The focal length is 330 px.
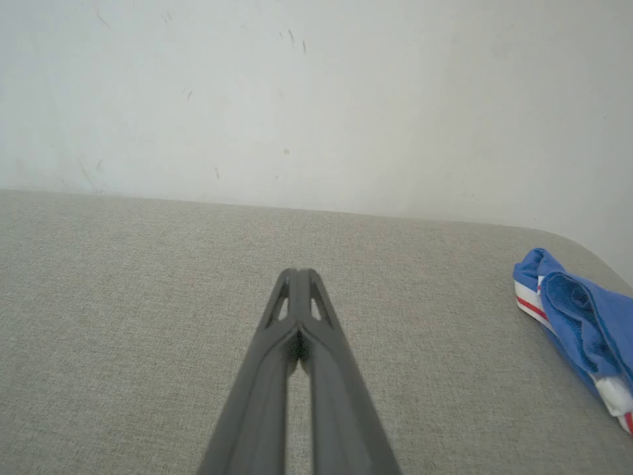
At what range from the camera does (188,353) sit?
0.764 feet

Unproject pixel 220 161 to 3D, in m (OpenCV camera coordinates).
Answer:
(-0.168, -0.131, 0.560)

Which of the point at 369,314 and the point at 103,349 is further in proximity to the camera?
the point at 369,314

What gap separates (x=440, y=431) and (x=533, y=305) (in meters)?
0.153

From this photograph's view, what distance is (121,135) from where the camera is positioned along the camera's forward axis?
0.546 metres

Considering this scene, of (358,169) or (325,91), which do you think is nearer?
(325,91)

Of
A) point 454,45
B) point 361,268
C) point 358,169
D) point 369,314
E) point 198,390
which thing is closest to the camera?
point 198,390

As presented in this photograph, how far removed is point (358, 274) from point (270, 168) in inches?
12.14

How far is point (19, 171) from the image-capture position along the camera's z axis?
0.601 meters

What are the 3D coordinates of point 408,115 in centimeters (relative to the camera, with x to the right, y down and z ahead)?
(13.8, -18.4, 49.8)

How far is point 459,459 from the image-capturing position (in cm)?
19.4

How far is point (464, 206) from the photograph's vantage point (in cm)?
57.5

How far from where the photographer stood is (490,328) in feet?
0.925

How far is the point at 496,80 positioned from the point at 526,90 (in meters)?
0.046

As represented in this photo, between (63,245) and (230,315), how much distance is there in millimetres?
218

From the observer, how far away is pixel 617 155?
1.637ft

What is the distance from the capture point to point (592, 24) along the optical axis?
1.346 ft

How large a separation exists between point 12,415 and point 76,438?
0.049 meters

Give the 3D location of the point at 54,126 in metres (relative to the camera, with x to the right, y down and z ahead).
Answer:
(-0.468, -0.197, 0.546)

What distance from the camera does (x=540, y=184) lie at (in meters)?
0.540

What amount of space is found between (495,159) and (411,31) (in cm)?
23.7

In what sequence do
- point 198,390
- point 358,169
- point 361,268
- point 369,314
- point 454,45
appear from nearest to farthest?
point 198,390 → point 369,314 → point 361,268 → point 454,45 → point 358,169

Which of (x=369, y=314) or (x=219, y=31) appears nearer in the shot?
(x=369, y=314)
